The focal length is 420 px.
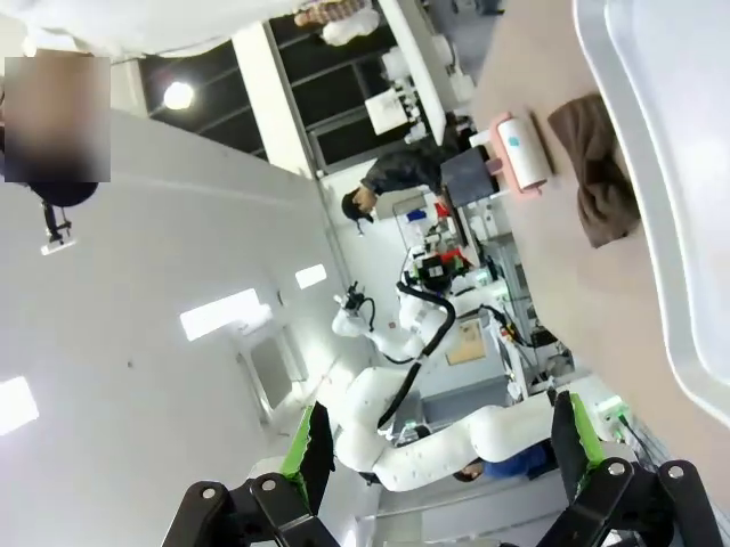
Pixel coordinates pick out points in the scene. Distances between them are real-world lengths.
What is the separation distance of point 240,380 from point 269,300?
0.925m

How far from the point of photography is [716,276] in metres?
0.230

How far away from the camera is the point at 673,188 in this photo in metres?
0.261

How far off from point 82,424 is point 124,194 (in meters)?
1.314

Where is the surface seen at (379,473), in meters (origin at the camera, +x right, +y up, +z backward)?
(0.048, -0.437, -0.905)

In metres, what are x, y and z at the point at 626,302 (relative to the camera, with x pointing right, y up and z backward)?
(0.320, -0.020, -0.427)

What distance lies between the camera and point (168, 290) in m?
2.256

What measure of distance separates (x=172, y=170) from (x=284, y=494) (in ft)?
9.743

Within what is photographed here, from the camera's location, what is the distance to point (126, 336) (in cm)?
182.5

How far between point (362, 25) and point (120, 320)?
3.990 m

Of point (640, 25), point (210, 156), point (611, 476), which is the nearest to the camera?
point (611, 476)

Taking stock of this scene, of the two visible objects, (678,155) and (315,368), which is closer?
(678,155)

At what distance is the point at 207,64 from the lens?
459.6cm

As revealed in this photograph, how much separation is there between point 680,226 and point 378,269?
5005 millimetres

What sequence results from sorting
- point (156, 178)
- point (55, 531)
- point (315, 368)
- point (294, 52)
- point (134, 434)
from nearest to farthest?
point (55, 531) → point (134, 434) → point (156, 178) → point (315, 368) → point (294, 52)

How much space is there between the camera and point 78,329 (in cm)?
154.2

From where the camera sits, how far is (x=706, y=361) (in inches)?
10.43

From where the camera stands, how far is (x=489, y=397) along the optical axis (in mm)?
5111

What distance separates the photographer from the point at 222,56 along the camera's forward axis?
181.38 inches

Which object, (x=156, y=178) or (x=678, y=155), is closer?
(x=678, y=155)

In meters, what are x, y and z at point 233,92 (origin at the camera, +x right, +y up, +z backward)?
(-1.571, 2.423, -4.679)

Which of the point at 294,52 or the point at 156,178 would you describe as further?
the point at 294,52

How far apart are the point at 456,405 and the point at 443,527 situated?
2186 millimetres
